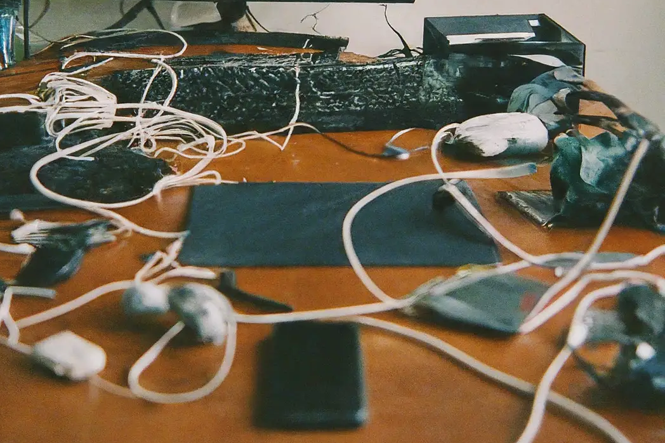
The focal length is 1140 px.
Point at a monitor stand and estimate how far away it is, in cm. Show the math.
Location: (239, 30)
Opposite edges: (124, 15), (345, 46)
Span in pixels = sqrt((345 - 124)^2 + (46 - 15)^2) = 223 px
Physical span ≈ 28.7 cm
Distance = focal length * physical span / span in pixels = 1140 * 28.7 / 223 = 146.7 cm
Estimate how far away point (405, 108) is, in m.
1.20
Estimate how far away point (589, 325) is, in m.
0.87
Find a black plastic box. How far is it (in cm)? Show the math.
Location: (497, 56)
Opposite edges: (426, 54), (584, 49)
Span in pixels = sqrt((584 - 426)^2 + (54 - 49)^2) = 158 px
Physical span ≈ 17.9 cm
Distance = focal length * physical span / span in pixels = 1140 * 17.9 / 158 = 129.2 cm
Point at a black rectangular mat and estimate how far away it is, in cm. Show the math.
Location: (322, 221)
Opposite edges: (188, 221), (492, 240)
Span in pixels = sqrt((492 - 188)^2 + (240 - 221)^2) = 305 px
Physical span ≈ 26.5 cm
Distance = focal length * physical span / span in pixels = 1140 * 26.5 / 305 = 99.0 cm
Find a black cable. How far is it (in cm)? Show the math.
Location: (361, 152)
Opposite edges: (311, 129), (407, 158)
Span in pixels = sqrt((407 - 311)^2 + (158 - 129)^2) = 100 px
Physical span ≈ 10.0 cm
Distance = focal length * physical span / span in pixels = 1140 * 10.0 / 100 = 114.0 cm
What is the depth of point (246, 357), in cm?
85.4
